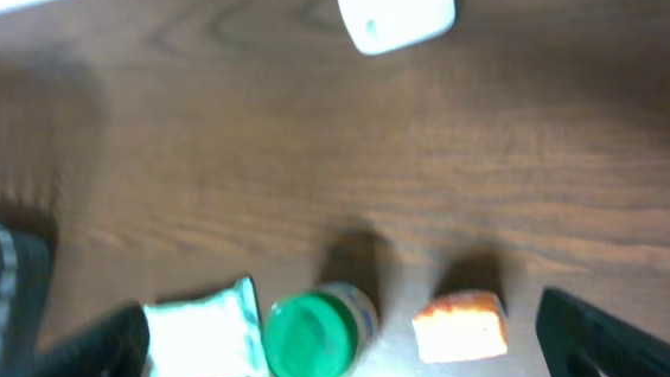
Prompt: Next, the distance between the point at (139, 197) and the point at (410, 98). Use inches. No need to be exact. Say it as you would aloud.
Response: Thirteen inches

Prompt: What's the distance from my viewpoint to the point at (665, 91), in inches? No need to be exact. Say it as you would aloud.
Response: Eleven inches

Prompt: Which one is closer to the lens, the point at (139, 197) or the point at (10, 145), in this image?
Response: The point at (139, 197)

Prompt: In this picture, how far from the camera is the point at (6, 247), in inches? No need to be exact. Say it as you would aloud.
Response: Sixteen inches

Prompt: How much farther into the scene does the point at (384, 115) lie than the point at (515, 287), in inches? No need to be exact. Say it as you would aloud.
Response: Two inches

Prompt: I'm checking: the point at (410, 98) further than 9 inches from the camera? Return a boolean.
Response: True

